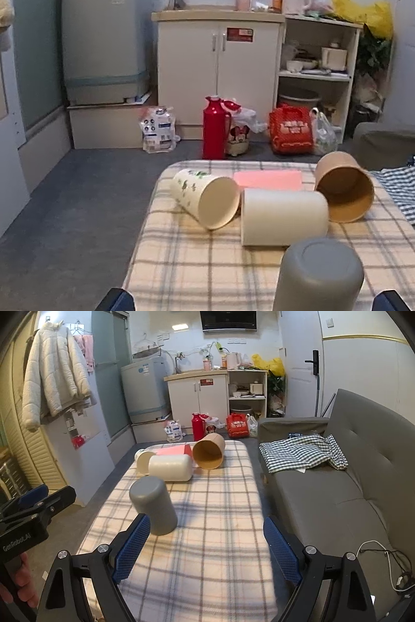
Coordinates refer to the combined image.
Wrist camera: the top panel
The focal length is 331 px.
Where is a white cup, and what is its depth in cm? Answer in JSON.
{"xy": [283, 217], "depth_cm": 38.2}
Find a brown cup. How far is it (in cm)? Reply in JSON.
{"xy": [344, 185], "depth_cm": 52.7}
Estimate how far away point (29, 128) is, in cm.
137.0
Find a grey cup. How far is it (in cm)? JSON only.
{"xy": [315, 299], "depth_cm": 23.7}
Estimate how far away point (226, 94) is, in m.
1.869
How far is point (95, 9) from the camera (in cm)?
142.0
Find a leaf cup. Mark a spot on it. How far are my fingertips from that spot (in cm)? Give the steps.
Where the fingertips would meet: pixel (250, 288), depth ≈ 13.1 cm
Leaf cup: pixel (206, 198), depth ≈ 41.0 cm
Ahead = object depth − fingertip depth = 41.0 − 13.1 = 27.9 cm
Right of the fingertips ≈ -5.6 cm
Down from the fingertips ≈ -4.0 cm
Distance = √(ahead² + right² + down²) = √(27.9² + (-5.6)² + (-4.0)²) = 28.7 cm
